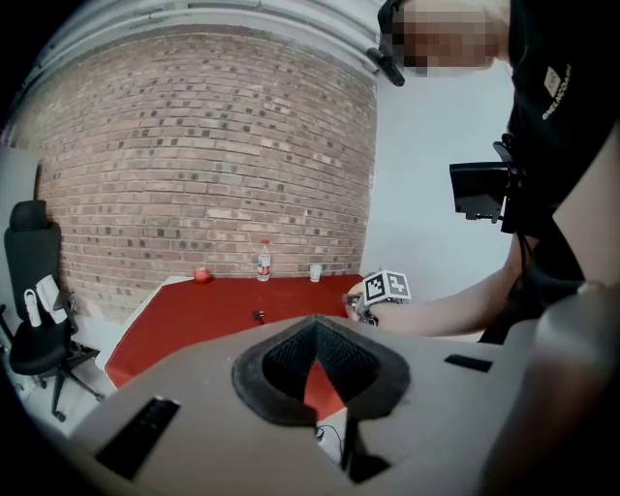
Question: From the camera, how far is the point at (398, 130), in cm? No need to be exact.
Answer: 80

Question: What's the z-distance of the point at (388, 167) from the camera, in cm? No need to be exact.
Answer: 91

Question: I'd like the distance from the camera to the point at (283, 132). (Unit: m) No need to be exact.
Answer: 0.70

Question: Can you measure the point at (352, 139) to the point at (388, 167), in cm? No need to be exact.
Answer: 33

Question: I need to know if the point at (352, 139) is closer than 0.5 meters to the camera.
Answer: No.

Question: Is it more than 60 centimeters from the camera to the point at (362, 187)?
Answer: Yes.

